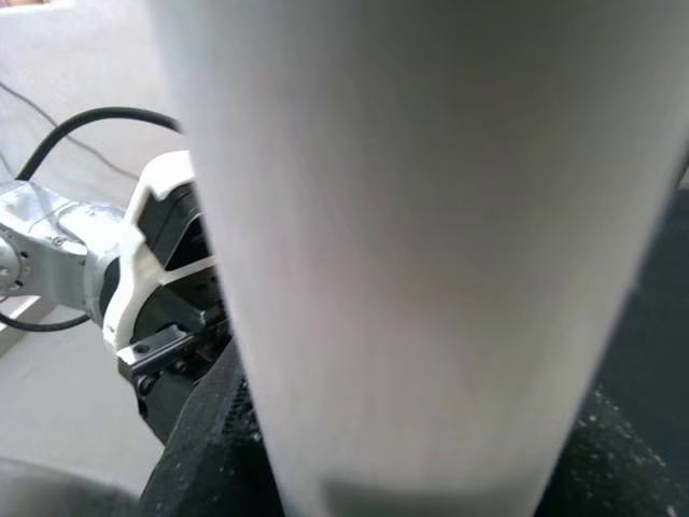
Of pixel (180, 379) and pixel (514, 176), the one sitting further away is pixel (180, 379).
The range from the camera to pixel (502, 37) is 36 mm.
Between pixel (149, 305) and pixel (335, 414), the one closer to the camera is pixel (335, 414).
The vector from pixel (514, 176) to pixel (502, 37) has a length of 12 mm.
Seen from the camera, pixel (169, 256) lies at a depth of 160 mm.
